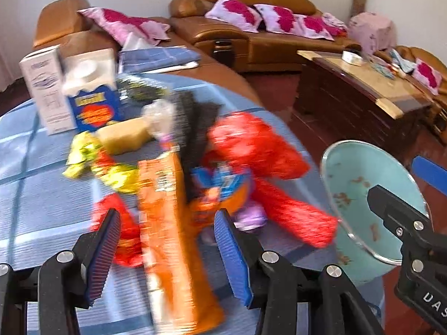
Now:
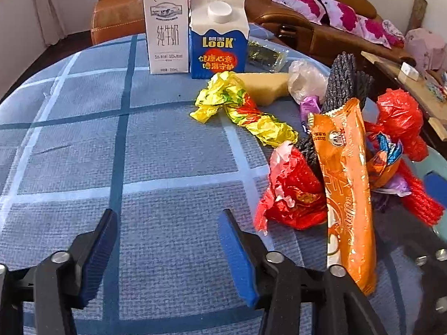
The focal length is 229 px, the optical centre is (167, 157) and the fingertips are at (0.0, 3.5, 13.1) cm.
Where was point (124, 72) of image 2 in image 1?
[28, 136]
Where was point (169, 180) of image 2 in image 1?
[45, 231]
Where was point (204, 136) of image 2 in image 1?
[74, 190]
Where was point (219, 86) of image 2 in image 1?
[80, 146]
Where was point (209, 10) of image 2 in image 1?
[75, 73]
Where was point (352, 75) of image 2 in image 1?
[188, 112]
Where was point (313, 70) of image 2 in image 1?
[167, 110]
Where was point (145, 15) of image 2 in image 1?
[31, 87]
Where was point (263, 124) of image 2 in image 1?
[110, 175]
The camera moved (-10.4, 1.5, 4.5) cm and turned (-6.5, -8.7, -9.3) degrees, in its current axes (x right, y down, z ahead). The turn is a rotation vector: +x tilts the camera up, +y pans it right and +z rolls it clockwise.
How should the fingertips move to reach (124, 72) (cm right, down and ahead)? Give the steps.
Match in image 1: (28, 136)
Lens distortion: too large to triangulate
Estimated depth ≈ 30.2 cm
Right of the camera ≈ -6.0 cm
Down from the camera ≈ -12.1 cm
From the fingertips = (right, down, depth) - fingertips = (-6.0, -12.1, 30.2) - (0.0, 3.5, 13.1) = (-6.0, -15.6, 17.1) cm
Between the fingers? no
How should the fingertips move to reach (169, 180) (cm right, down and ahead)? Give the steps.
Match in image 1: (45, 231)
Lens distortion: too large to triangulate
Estimated depth ≈ 17.8 cm
Right of the camera = (x - centre x) × depth / focal length = (169 - 167) × 17.8 / 229 = 0.2 cm
Down from the camera = (y - centre y) × depth / focal length = (180 - 157) × 17.8 / 229 = 1.8 cm
From the fingertips = (right, down, depth) - fingertips = (0.2, 1.8, 17.8) - (0.0, 3.5, 13.1) = (0.2, -1.7, 4.7) cm
Between the fingers? no
